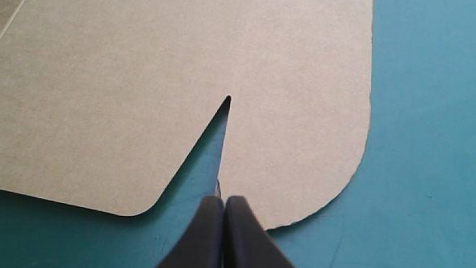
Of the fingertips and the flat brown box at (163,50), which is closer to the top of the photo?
The flat brown box at (163,50) is nearer the top of the photo than the fingertips.
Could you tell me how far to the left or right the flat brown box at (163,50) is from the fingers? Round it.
About 4 centimeters to the left.
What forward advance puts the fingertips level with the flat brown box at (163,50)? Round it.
About 20 centimeters.
